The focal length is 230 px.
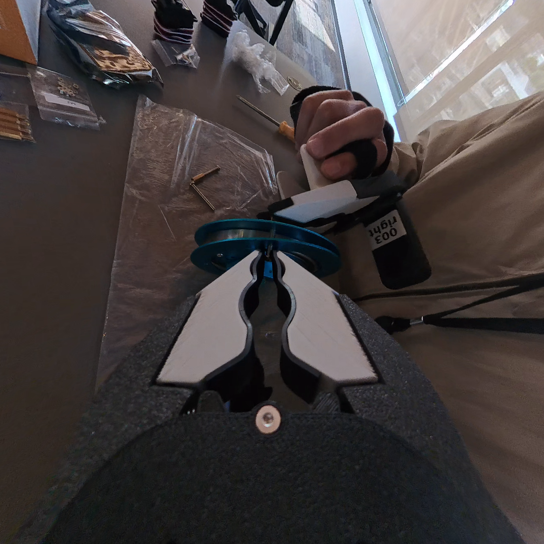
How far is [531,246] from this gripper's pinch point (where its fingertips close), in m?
0.26

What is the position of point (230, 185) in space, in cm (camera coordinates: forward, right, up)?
(27.9, -5.1, 10.6)

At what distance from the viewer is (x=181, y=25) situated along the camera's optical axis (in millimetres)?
296

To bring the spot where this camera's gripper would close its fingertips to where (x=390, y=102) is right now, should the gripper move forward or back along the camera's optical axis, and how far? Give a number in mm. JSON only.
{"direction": "forward", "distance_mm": 1941}

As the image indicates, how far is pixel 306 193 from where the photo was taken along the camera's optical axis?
149mm

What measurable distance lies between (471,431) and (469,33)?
108.37 inches

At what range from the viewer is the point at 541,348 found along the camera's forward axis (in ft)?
0.66

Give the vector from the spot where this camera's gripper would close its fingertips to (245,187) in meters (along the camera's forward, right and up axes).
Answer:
(0.137, -0.034, 0.092)

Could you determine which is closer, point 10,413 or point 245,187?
point 10,413

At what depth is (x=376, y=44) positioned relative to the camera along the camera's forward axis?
2464 millimetres

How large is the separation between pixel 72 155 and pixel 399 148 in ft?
1.33

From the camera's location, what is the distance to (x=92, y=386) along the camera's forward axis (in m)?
0.16

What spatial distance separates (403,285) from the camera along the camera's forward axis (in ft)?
0.74

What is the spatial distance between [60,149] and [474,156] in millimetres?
418

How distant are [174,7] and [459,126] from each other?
15.60 inches

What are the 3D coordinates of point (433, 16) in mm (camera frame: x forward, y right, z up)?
(1979, 1401, 2219)

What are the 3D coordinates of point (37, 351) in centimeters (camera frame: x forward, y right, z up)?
(14.9, -15.3, -5.2)

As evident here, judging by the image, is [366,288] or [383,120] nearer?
[383,120]

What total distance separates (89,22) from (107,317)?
29.3 centimetres

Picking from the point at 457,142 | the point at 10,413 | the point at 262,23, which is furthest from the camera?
the point at 262,23

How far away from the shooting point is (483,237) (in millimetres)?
253

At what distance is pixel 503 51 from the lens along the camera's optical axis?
1503 millimetres

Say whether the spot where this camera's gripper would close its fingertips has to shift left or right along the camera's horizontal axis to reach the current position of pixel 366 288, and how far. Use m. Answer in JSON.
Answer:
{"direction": "right", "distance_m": 0.142}

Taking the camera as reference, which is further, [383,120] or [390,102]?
[390,102]

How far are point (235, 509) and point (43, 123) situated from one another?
0.30 metres

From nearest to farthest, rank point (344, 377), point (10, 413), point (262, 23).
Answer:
point (344, 377)
point (10, 413)
point (262, 23)

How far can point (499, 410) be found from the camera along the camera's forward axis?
0.664ft
